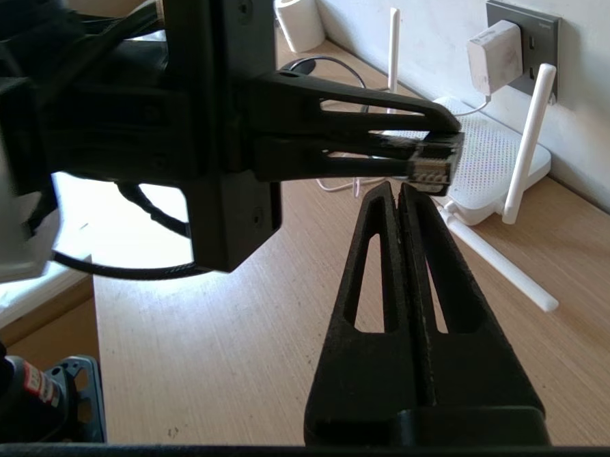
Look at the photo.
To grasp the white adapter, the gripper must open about 0.053 m.
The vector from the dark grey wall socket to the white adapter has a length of 0.041 m.
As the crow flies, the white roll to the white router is 0.572 m.
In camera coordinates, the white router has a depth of 0.491 m.
